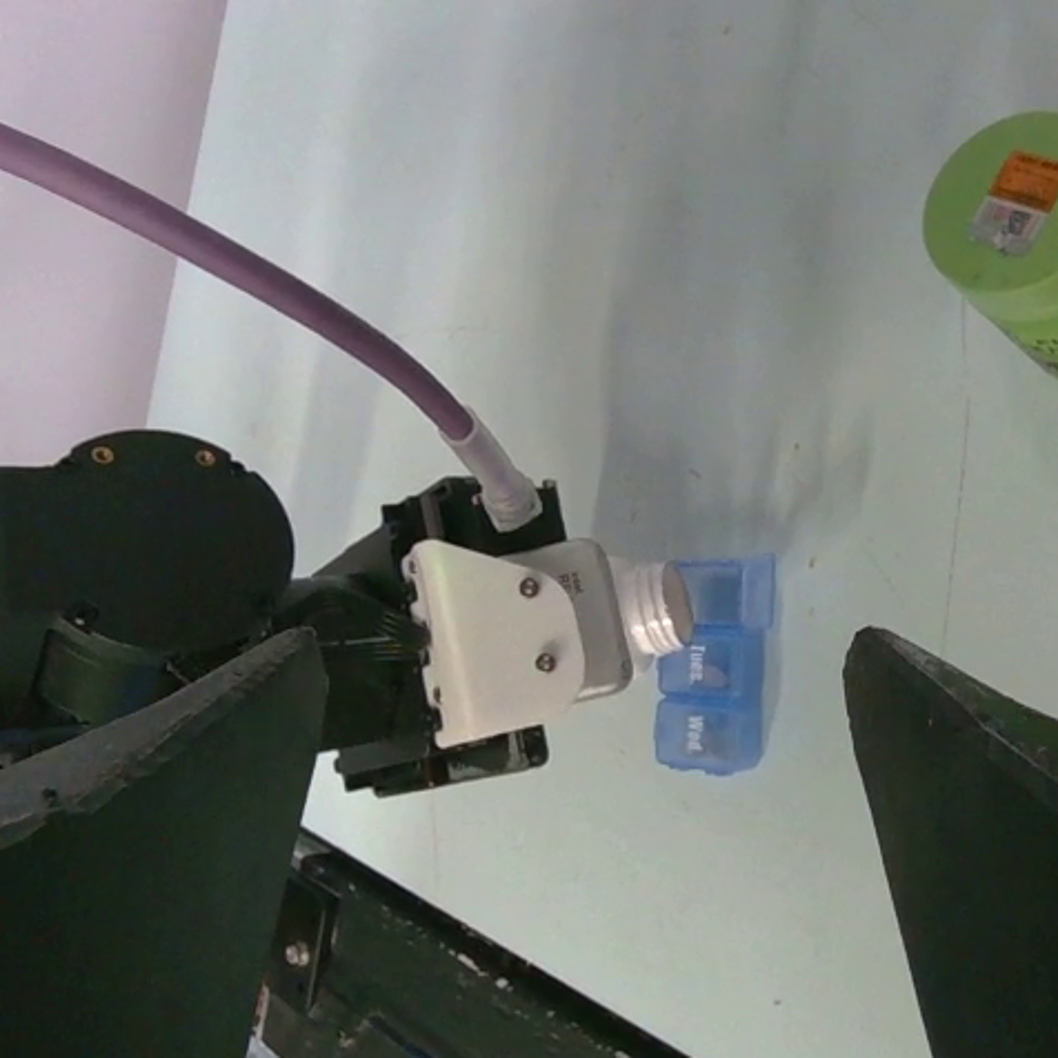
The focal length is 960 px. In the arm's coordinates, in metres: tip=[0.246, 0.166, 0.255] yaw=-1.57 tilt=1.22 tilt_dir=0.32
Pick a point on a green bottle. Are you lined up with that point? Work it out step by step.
Green bottle: at (1047, 254)
Where the gripper would land if lowered straight down: (1041, 702)
Gap right in the image: about 0.043 m
Gap up in the image: about 0.107 m
Image right, in the arm's axes = (cos(yaw), sin(yaw)) = (cos(-1.57), sin(-1.57)) = (0.001, -1.000)
Image up, in the arm's axes = (-sin(yaw), cos(yaw)) = (1.000, 0.001)
Move = gap right * image right + gap up * image up = 0.043 * (0.001, -1.000) + 0.107 * (1.000, 0.001) = (0.107, -0.043) m
Goal = tip + move = (0.246, 0.166) + (0.107, -0.043) = (0.353, 0.123) m
Length of the move = sqrt(0.107^2 + (-0.043)^2) = 0.115 m
Lined up (within 0.02 m)? 0.115 >= 0.02, so no
